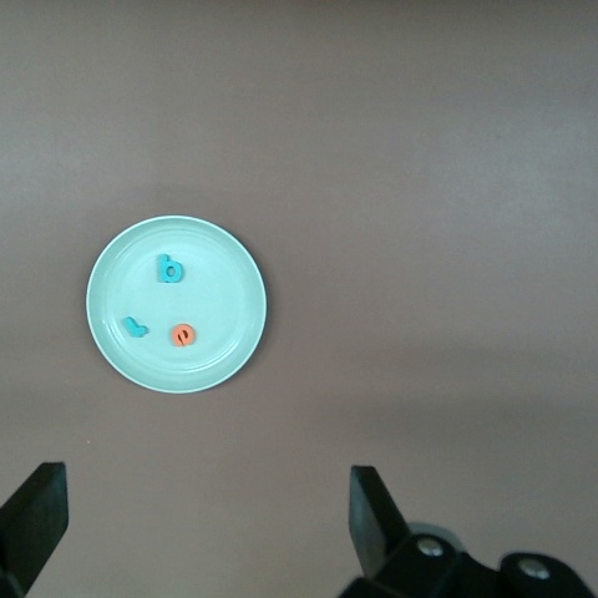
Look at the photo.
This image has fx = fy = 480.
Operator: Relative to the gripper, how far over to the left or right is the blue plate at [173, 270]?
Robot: left 6.5 centimeters
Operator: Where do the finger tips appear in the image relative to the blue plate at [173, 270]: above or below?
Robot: below
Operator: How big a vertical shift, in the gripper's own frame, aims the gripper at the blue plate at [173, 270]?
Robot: up 4.9 centimeters
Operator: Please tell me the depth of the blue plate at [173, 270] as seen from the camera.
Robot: about 54.4 centimeters
